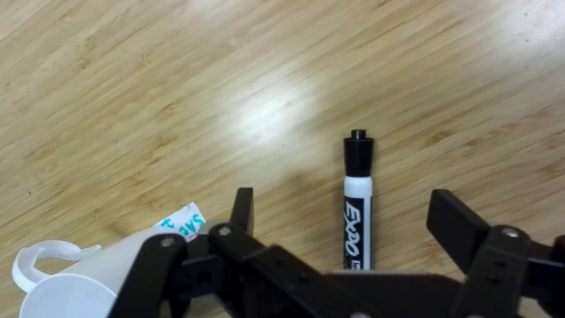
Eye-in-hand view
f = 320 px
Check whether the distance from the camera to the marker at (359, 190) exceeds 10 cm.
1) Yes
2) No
1
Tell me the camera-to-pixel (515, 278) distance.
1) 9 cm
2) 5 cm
1
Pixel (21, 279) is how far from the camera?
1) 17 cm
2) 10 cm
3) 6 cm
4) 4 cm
1
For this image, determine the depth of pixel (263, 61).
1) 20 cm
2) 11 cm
1
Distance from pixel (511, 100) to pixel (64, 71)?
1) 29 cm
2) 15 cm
1
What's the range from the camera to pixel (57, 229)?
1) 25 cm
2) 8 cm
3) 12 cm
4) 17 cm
1
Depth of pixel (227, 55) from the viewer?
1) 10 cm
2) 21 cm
2
